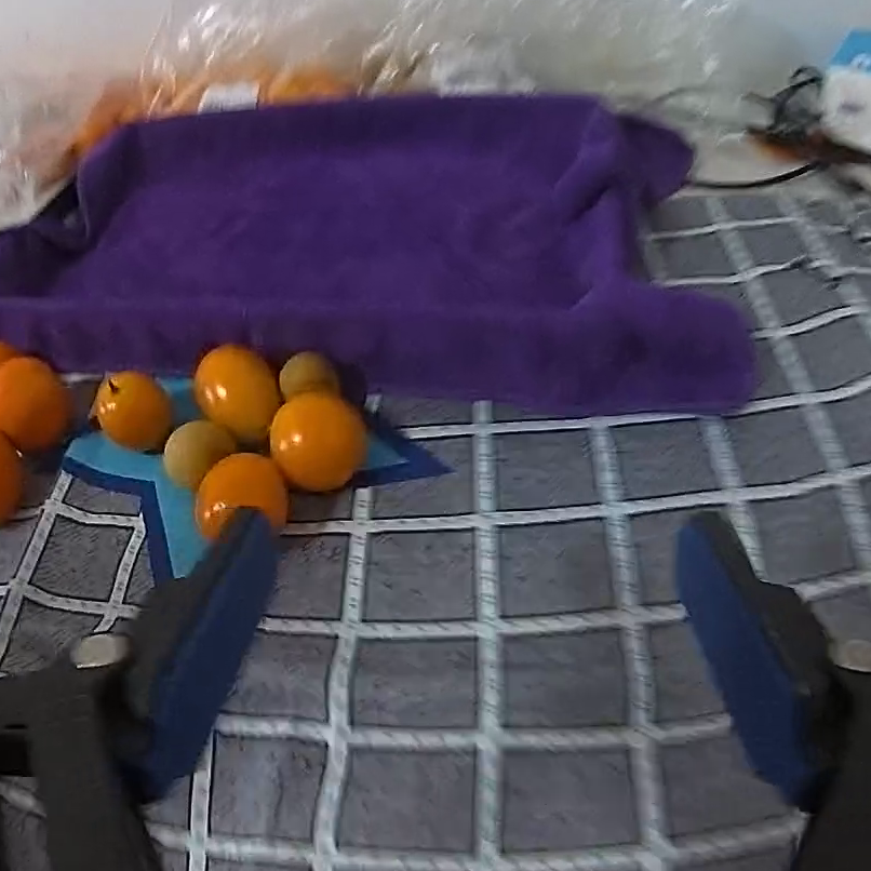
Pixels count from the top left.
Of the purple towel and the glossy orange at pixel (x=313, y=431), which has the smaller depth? the glossy orange
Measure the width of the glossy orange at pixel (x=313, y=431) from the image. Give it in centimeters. 3.4 cm
